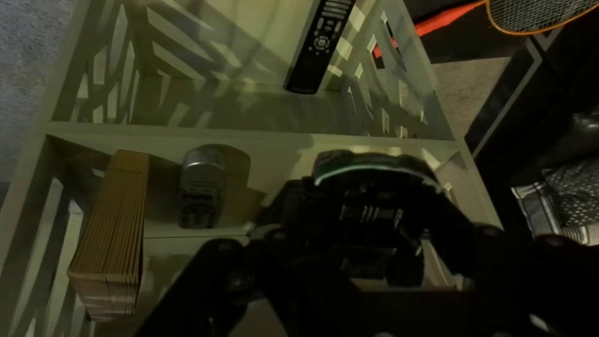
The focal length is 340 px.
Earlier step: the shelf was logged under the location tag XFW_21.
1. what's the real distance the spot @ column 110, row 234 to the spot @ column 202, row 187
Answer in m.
0.087 metres
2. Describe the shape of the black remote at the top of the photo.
It is a long, slim, flat bar.
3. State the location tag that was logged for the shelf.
The shelf was logged under the location tag XFW_21.
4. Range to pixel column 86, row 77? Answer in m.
0.357 metres
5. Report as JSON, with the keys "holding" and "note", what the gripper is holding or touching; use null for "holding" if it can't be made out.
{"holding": null, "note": "The area around the gripper is too dark to tell whether it is holding anything."}
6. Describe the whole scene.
A dark gripper reaches over a pale shelf or crate with cut-out slots in its sides. In it are a black remote, a small silver and black device and a brown block with a ridged, layered side. A racket with an orange rim and a patterned black and white cloth are visible off to the right.
